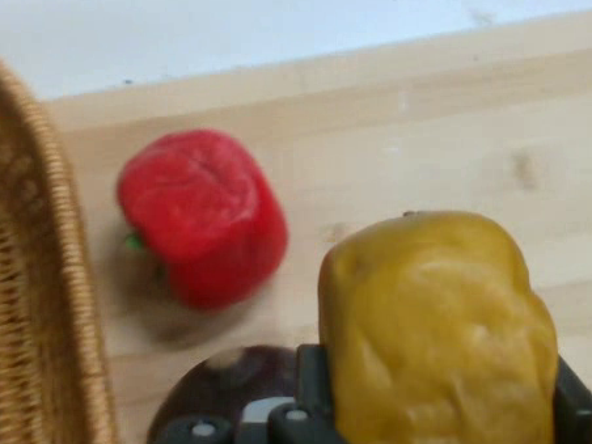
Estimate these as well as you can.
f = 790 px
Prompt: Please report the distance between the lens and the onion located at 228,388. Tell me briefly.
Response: The onion located at 228,388 sits about 309 mm away.

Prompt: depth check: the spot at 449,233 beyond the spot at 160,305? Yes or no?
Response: no

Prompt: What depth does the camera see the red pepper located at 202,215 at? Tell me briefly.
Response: Estimated at 325 mm.

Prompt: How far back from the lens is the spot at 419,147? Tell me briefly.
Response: I'd say 401 mm.

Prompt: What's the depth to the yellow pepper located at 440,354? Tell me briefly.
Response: That's 147 mm.

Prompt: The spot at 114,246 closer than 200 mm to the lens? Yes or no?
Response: no

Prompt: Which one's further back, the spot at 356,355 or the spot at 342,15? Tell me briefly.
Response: My answer is the spot at 342,15.

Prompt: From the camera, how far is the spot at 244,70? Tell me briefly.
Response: It's about 418 mm away.

